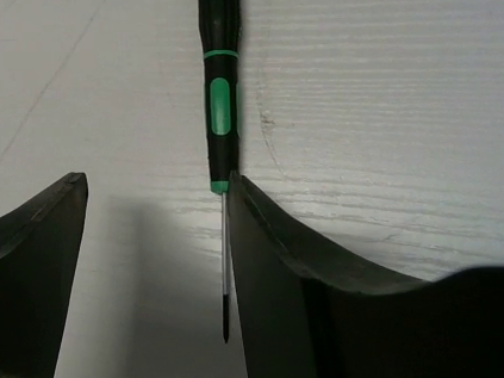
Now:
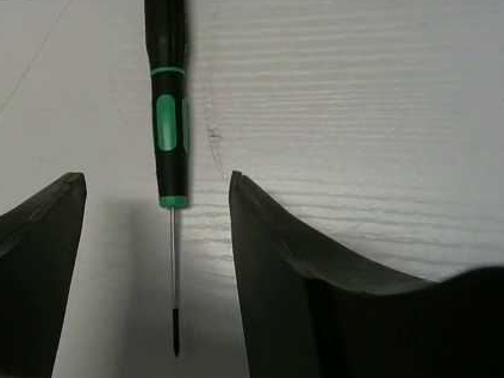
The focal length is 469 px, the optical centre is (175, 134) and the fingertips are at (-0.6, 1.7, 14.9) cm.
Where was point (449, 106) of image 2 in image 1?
out of view
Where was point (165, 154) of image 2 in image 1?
[218, 138]
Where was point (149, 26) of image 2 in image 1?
[203, 8]
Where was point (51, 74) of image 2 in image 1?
[99, 55]
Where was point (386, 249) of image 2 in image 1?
[446, 243]
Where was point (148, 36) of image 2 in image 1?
[201, 18]
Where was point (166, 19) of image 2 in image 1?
[221, 1]
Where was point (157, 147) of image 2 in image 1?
[210, 131]
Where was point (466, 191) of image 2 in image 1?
out of view
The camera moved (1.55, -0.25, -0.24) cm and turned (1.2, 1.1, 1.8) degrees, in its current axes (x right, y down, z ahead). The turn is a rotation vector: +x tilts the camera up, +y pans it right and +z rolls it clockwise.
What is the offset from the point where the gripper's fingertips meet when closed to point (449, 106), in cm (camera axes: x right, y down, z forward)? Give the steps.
Match in image 1: out of view, so can't triangulate
Depth: about 15.1 cm
Right of the camera = (x - centre x) * depth / focal length = (449 - 175) * 15.1 / 469 = 8.8 cm
Down from the camera = (y - centre y) * depth / focal length = (106 - 134) * 15.1 / 469 = -0.9 cm
Offset = (right, down, depth) - fingertips = (8.8, -0.9, 15.1) - (-0.6, 1.7, 14.9) = (9.4, -2.6, 0.2) cm
Between the fingers? no
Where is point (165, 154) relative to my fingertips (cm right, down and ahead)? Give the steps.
Match in image 1: (218, 138)
Lens distortion: small
With the camera's turn undone = (218, 138) rotated by (-1.2, -1.1, -1.8) degrees = (209, 147)
Shift in x = 209 - 165 = 44 px
Pixels from centre = 209 - 175 = 34 px
Depth = (focal length * move right - pixels from centre * move ahead) / shift = (469 * 1.55 - 34 * (-0.24)) / 44 = (726.95 - (-8.16)) / 44 = 735.11 / 44 = 16.7 cm
Right of the camera = (x - centre x) * depth / focal length = (165 - 175) * 16.7 / 469 = -0.4 cm
Down from the camera = (y - centre y) * depth / focal length = (154 - 134) * 16.7 / 469 = 0.7 cm
Offset = (right, down, depth) - fingertips = (-0.4, 0.7, 16.7) - (-0.6, 1.7, 14.9) = (0.2, -1.0, 1.8) cm
Between the fingers? no
